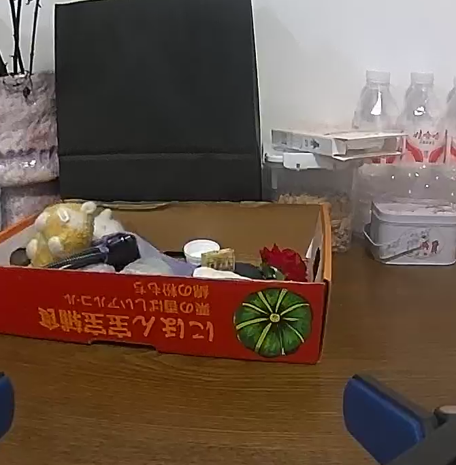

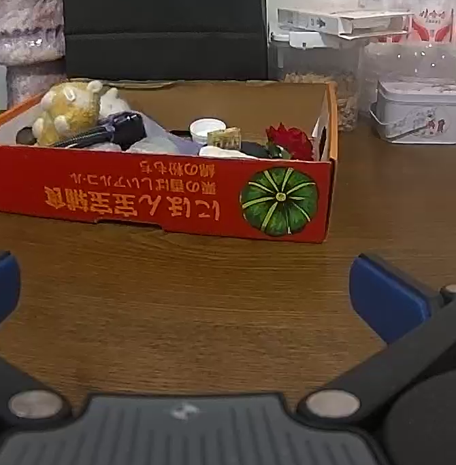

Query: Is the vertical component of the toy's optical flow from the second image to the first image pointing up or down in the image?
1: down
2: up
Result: 1
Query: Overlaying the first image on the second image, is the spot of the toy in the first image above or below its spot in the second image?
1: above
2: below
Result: 2
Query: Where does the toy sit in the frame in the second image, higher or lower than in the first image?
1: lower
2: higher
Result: 2
